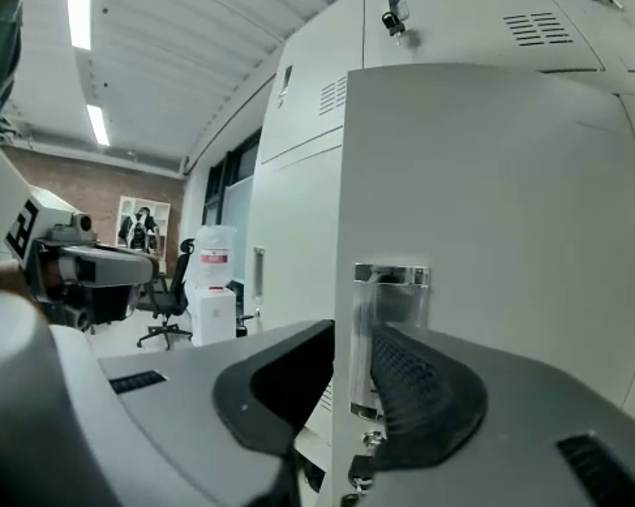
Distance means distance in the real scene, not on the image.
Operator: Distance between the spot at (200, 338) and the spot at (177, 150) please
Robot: approx. 368cm
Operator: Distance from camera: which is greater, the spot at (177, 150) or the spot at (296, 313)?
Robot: the spot at (177, 150)
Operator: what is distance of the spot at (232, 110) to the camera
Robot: approx. 187cm
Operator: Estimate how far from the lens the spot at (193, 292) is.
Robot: approx. 142cm
